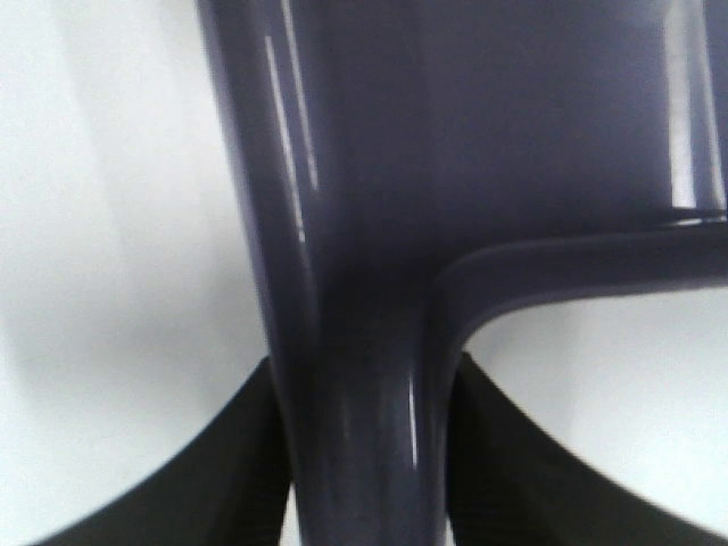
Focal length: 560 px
<question>In three-dimensional space, how far apart are the spot at x=176, y=443 and the spot at x=582, y=391? I need it in centimeters.</question>
<answer>The segment joining the spot at x=176, y=443 and the spot at x=582, y=391 has a length of 10.5 centimeters.</answer>
<question>Need depth of the spot at x=176, y=443 from the camera. I need it in centimeters.</question>
<answer>The spot at x=176, y=443 is at a depth of 14.6 centimeters.</answer>
<question>distance from camera to the spot at x=582, y=391? I need it in centimeters.</question>
<answer>The distance between the camera and the spot at x=582, y=391 comes out to 14.4 centimeters.</answer>
